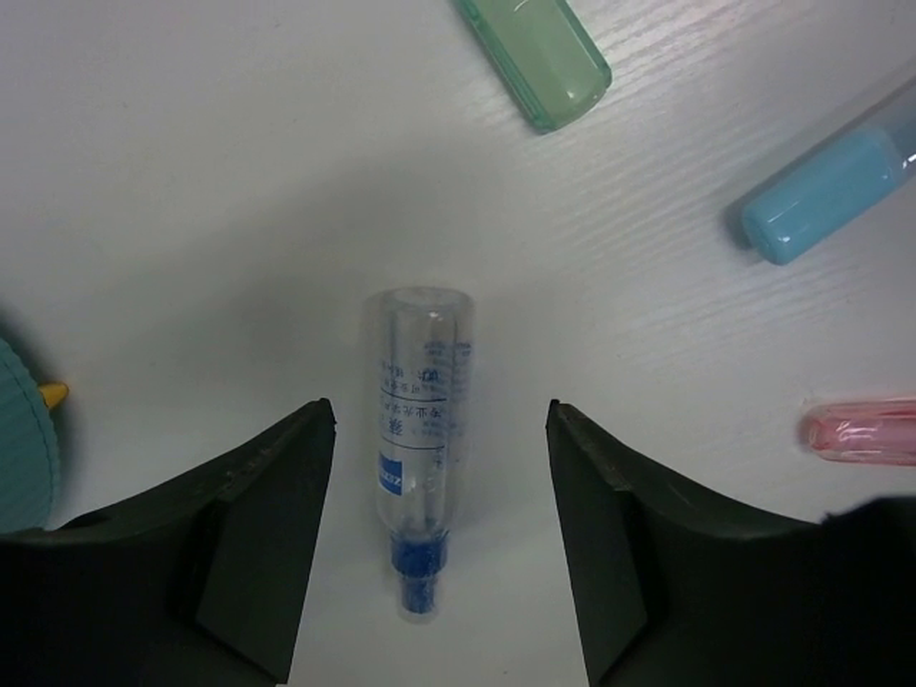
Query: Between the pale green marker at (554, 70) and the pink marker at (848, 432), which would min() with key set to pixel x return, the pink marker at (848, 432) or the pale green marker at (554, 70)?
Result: The pale green marker
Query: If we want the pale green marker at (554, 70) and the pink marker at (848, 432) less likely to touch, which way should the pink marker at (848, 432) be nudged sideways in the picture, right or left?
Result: Right
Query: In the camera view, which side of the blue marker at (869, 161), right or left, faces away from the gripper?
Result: Right
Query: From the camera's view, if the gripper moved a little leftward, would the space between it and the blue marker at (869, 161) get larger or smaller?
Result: Larger
